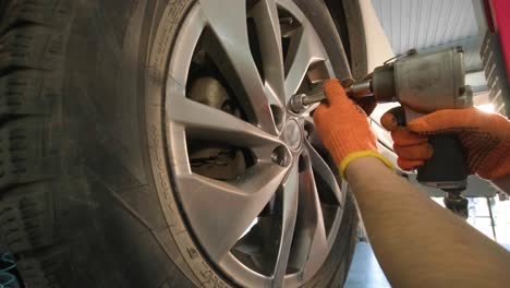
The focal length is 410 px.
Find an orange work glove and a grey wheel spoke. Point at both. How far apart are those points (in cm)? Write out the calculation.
Orange work glove: at (344, 128), depth ~ 50.5 cm
Grey wheel spoke: at (313, 222), depth ~ 59.3 cm
Offset in the image plane ~ 13.4 cm
Depth offset = 59.3 - 50.5 = 8.8 cm
Distance = sqrt(offset in the image plane**2 + depth offset**2) = sqrt(13.4**2 + 8.8**2) = 16.0 cm
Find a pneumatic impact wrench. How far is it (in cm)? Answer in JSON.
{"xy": [416, 102], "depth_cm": 48.9}
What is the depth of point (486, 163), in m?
0.527
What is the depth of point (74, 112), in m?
0.304
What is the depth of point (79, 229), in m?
0.304
